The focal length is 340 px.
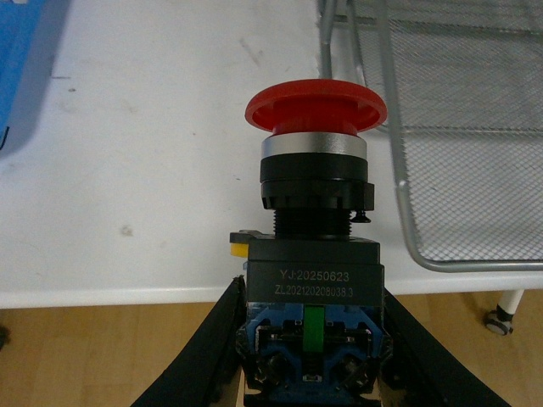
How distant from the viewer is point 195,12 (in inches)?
14.32

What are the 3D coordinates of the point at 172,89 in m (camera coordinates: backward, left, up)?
(-0.321, 0.094, 0.113)

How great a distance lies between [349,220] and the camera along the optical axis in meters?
0.08

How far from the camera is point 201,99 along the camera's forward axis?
1.044ft

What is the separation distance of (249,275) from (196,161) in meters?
0.23

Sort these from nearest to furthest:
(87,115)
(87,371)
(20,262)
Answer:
(20,262) < (87,115) < (87,371)

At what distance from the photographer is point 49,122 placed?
29.7 cm

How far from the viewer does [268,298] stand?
75mm

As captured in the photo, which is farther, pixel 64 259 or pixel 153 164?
pixel 153 164

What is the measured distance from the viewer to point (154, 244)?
0.26 m

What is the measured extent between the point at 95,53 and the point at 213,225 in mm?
218

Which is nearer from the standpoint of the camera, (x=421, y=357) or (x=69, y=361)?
(x=421, y=357)

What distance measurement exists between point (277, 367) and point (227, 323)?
15mm

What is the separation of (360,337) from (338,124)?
4.8cm

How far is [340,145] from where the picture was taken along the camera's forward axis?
0.08 m

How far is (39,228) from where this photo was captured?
259 millimetres

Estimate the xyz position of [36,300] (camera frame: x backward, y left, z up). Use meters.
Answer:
(-0.239, 0.167, -0.066)
